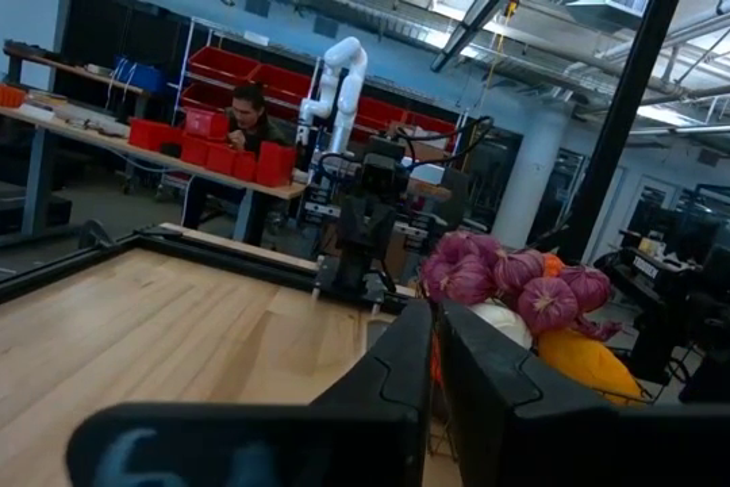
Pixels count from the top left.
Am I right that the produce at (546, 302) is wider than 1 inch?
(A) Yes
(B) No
(A)
